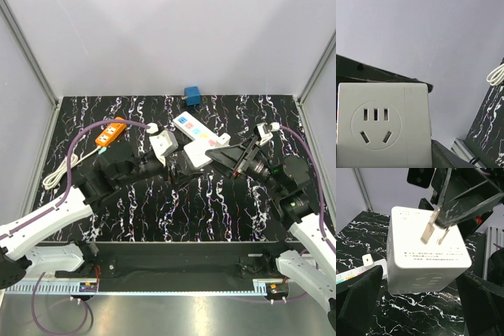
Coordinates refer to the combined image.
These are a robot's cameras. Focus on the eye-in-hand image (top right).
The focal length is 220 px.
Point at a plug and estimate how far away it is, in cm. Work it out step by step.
Position in the image: (384, 126)
Edges: (337, 129), (431, 128)
Size in pixels = sqrt((431 - 337)^2 + (129 - 128)^2) = 94 px
Actual size: about 5.7 cm
Distance from the camera = focal length * actual size / size in pixels = 220 * 5.7 / 94 = 13.3 cm
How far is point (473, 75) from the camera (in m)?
0.812
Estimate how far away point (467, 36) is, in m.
0.773
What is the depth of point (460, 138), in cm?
88.7
